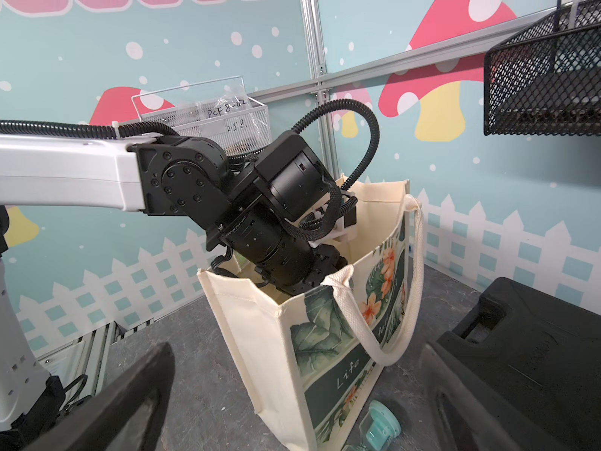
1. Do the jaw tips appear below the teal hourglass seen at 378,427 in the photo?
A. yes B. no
B
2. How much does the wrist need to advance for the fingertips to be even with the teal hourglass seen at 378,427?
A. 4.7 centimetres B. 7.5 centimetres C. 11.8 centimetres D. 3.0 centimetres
C
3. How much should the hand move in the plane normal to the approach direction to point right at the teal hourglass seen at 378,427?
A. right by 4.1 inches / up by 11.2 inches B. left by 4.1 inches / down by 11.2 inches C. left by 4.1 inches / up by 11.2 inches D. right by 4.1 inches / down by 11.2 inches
D
